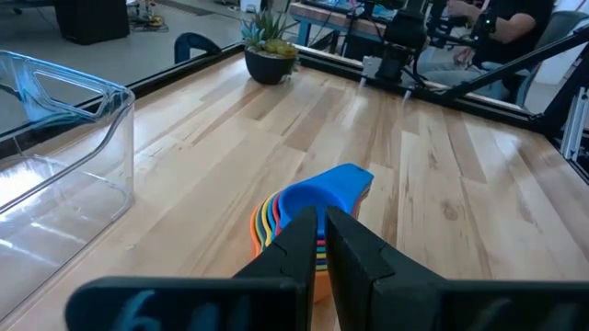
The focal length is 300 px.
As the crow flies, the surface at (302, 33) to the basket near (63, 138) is 1692 millimetres.
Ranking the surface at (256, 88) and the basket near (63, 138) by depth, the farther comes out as the surface at (256, 88).
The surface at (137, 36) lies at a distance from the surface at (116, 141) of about 3713 millimetres.
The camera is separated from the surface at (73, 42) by 2767 millimetres.
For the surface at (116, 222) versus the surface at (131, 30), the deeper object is the surface at (131, 30).
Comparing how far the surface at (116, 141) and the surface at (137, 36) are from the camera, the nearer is the surface at (116, 141).
